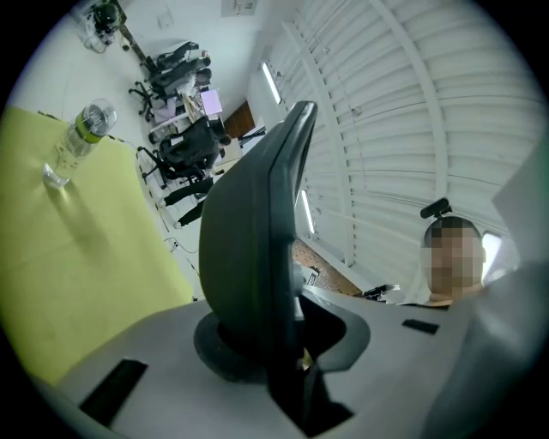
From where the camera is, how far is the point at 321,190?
3.031 metres

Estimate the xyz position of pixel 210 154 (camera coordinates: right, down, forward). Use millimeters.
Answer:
(-926, -939, 1604)

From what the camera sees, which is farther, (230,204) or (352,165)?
(352,165)

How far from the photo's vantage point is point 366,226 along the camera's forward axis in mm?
2099

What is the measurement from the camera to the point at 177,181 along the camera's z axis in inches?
81.67

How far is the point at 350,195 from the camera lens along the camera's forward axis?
2.187 meters

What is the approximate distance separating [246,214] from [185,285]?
57.5 cm

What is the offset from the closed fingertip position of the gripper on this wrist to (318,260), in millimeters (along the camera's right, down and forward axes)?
(1114, 986, 3154)

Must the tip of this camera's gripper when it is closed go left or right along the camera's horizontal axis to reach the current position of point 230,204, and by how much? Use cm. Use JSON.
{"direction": "left", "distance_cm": 3.5}

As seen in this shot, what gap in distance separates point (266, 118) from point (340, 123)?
2.575m

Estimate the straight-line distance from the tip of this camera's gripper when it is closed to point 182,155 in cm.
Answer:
185.4

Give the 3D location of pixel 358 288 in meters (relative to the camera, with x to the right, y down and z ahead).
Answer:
(1.619, 1.338, 2.150)

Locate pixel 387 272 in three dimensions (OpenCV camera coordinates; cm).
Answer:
(203.9, 94.3, 186.3)

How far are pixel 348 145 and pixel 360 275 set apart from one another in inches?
101.99

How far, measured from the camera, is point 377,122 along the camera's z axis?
3.792ft

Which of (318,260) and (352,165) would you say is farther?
(318,260)

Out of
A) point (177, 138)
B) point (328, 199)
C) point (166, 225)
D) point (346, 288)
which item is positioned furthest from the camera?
point (328, 199)

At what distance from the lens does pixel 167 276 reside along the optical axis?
14.25 inches

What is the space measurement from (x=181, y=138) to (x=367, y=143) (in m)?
2.460

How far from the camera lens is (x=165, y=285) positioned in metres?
0.334

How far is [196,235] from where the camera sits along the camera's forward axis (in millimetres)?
2225

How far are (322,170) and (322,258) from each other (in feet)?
7.280

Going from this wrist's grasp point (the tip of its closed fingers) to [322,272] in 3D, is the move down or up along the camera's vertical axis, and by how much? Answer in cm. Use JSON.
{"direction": "down", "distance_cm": 115.7}

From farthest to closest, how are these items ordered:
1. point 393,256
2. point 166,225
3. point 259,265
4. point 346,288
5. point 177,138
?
1. point 346,288
2. point 393,256
3. point 166,225
4. point 177,138
5. point 259,265

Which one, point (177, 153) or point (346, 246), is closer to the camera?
point (177, 153)

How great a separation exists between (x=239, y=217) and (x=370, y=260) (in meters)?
3.020

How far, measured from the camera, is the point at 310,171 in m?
3.140
